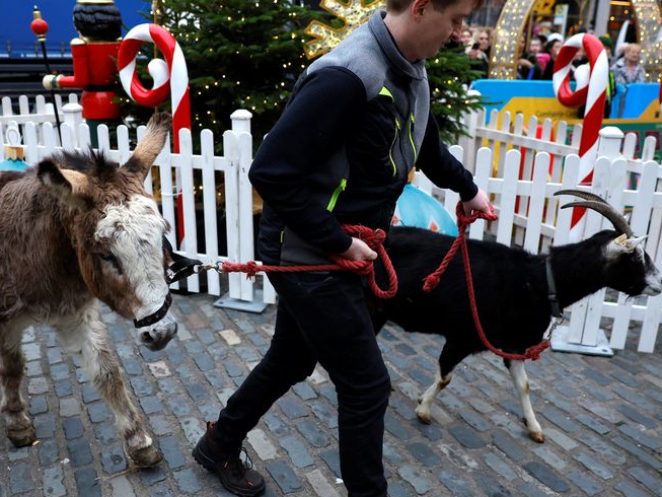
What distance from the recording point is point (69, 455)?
3165 mm

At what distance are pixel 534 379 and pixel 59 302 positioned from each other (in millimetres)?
3053

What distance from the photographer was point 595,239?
3451 mm

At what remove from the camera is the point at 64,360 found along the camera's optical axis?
4.09 m

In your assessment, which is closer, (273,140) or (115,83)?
(273,140)

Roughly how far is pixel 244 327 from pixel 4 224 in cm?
225

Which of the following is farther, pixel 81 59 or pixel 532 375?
pixel 81 59

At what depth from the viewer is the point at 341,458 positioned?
7.95 ft

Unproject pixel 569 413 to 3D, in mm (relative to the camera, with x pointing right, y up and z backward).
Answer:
(1450, -1006, -3787)

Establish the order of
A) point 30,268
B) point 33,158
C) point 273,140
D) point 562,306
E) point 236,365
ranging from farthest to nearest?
point 33,158, point 236,365, point 562,306, point 30,268, point 273,140

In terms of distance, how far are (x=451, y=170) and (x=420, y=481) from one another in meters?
1.57

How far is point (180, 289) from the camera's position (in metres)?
5.39

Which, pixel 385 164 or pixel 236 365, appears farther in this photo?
pixel 236 365

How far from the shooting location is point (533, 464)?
10.8 feet

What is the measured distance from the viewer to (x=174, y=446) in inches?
129

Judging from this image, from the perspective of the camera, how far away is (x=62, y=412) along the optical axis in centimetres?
355

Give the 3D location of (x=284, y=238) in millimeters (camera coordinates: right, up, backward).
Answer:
(-181, 37, -2300)

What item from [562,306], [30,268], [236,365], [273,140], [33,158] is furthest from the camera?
[33,158]

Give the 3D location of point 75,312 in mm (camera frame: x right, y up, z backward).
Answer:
(-1261, -317, -2903)

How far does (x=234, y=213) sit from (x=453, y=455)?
2.60m

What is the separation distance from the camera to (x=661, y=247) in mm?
4456

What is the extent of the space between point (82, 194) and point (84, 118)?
3.98 metres

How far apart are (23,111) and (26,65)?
11.5 m
